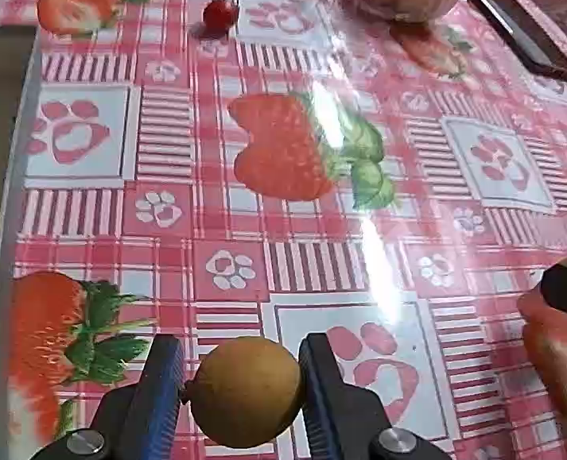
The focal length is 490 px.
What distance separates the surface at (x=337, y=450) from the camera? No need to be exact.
Depth: 0.08 m.
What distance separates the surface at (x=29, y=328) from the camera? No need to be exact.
Depth: 0.16 m.
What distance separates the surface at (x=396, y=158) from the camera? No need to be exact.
Depth: 0.26 m.
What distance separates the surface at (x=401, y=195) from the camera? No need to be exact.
Depth: 0.24 m.
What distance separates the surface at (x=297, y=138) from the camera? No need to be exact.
Depth: 0.25 m.
